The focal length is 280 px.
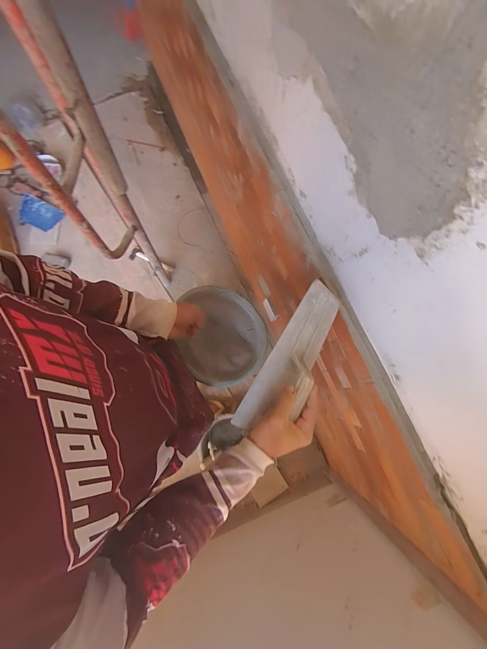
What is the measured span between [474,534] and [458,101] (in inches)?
24.50

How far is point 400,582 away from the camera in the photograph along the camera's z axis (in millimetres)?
611

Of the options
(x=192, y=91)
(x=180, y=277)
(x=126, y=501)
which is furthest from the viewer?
(x=180, y=277)

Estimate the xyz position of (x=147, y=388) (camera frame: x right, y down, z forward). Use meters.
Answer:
(-0.130, 0.087, 0.379)

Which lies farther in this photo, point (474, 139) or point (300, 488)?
point (300, 488)

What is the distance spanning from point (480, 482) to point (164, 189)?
1.775 meters

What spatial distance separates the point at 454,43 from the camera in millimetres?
234

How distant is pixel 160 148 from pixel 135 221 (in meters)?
1.029

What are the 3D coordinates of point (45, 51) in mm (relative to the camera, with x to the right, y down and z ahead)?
(-312, -431, 443)

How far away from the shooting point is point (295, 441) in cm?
41.8

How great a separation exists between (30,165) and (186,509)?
0.589m

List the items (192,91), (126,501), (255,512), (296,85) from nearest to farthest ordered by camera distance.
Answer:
(126,501), (296,85), (192,91), (255,512)

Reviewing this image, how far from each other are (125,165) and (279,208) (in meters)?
1.378

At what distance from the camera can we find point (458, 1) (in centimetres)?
22.2

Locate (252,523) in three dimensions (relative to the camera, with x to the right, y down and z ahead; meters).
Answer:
(0.035, 0.816, 1.151)

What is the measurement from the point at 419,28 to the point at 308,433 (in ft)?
1.541

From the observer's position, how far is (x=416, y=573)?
609 mm

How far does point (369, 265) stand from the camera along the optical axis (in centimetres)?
46.9

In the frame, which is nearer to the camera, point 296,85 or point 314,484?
point 296,85

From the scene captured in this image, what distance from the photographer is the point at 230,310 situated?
2.677 feet

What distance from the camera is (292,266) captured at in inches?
29.81

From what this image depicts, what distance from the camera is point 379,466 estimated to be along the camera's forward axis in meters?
0.704

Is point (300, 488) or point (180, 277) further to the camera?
point (180, 277)
